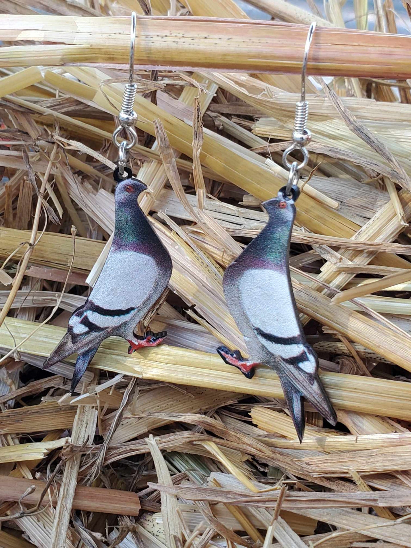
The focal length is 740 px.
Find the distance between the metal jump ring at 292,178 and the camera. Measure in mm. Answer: 109mm
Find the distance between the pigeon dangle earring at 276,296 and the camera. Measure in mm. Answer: 109mm
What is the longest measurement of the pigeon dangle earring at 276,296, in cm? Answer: 6.1cm
